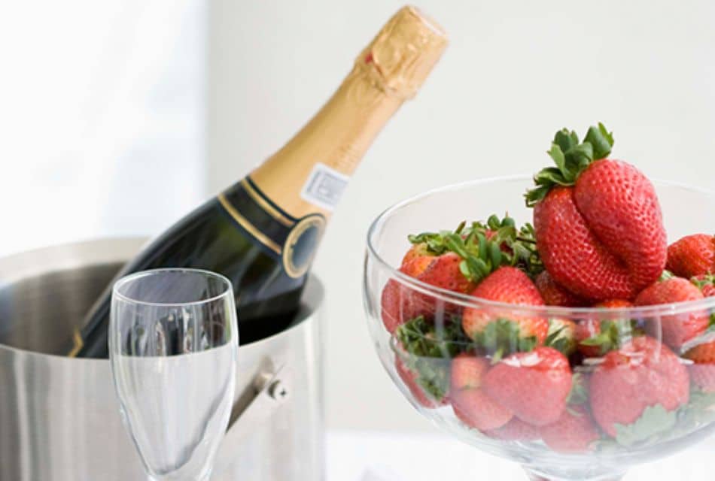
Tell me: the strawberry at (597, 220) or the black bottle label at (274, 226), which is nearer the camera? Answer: strawberry
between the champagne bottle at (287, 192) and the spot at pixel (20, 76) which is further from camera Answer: spot at pixel (20, 76)
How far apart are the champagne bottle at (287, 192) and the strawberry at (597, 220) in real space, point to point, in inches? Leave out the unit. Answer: 9.7
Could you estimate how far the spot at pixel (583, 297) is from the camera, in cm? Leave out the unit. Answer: 62.6
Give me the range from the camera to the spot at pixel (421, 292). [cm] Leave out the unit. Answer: 60.1
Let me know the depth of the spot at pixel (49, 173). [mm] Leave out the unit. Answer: 1114
